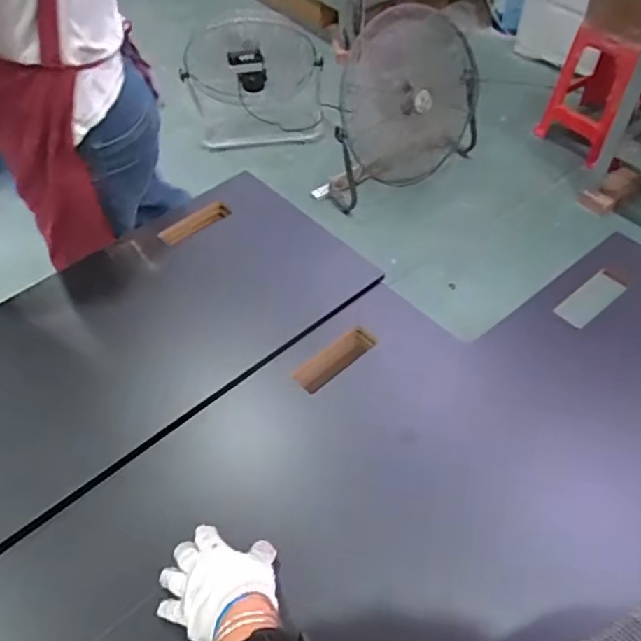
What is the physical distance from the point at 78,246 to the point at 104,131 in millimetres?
272

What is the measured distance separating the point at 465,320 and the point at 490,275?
221 mm

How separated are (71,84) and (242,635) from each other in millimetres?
907

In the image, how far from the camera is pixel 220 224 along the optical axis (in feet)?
3.339

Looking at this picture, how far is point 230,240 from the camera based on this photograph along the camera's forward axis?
1.020m

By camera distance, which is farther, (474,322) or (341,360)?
(474,322)

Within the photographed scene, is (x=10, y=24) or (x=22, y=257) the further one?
(x=22, y=257)

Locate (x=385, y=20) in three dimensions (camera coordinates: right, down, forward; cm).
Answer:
(22.4, -102.5, 197.9)

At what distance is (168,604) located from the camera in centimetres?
54.6

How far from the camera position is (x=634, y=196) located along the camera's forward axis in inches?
83.60

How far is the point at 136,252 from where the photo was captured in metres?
0.929

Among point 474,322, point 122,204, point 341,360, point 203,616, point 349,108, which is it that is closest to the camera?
point 203,616

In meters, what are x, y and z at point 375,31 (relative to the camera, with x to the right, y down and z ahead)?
(0.195, -1.014, 2.027)

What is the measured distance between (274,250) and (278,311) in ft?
0.373

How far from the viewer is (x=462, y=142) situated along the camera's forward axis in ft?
7.942

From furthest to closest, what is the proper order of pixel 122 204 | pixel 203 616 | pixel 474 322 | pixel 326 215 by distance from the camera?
1. pixel 326 215
2. pixel 474 322
3. pixel 122 204
4. pixel 203 616

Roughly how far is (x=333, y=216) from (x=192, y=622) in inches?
75.85

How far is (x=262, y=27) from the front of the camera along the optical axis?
251.2 cm

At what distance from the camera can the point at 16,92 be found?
952mm

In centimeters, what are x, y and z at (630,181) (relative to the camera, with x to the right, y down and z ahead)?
(117.1, -52.2, 210.8)

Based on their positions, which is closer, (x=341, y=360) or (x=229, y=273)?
(x=341, y=360)

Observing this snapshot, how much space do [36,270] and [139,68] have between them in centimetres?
107.7

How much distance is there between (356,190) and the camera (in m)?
2.292
